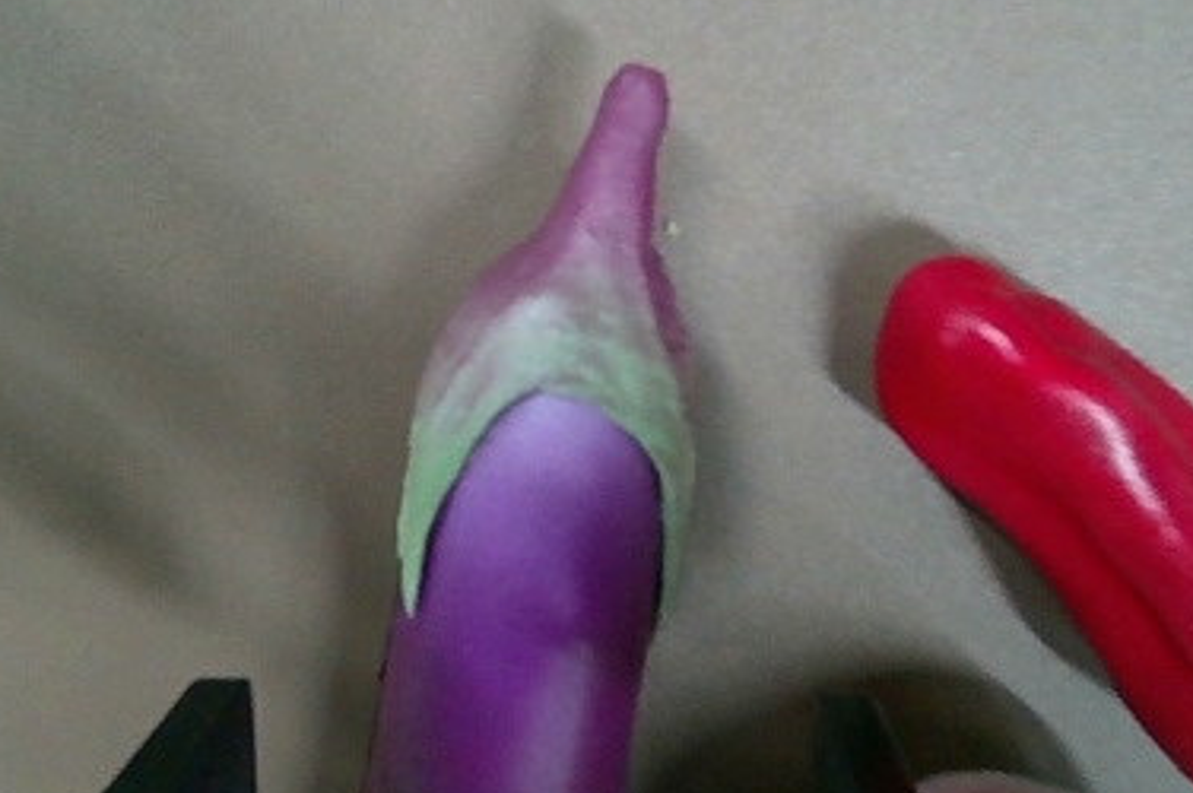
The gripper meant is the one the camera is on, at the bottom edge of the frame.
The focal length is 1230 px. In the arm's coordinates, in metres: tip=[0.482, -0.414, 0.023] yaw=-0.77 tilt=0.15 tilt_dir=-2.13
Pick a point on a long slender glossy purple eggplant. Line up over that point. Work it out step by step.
Long slender glossy purple eggplant: at (502, 721)
Spot straight below the gripper: (532, 782)
Offset right in the picture ~ -0.003 m
Offset up in the picture ~ 0.013 m
Picture right, in the arm's axes = (cos(yaw), sin(yaw)) = (cos(-0.77), sin(-0.77)) = (0.718, -0.696)
Picture up, in the arm's axes = (-sin(yaw), cos(yaw)) = (0.696, 0.718)
Move = offset right * picture right + offset up * picture up = -0.003 * (0.718, -0.696) + 0.013 * (0.696, 0.718) = (0.007, 0.011) m
New position = tip + move = (0.482, -0.414) + (0.007, 0.011) = (0.489, -0.403) m
Distance to move = sqrt(0.007**2 + 0.011**2) = 0.013 m
Lined up to begin with (within 0.02 m)? 0.013 < 0.02, so yes
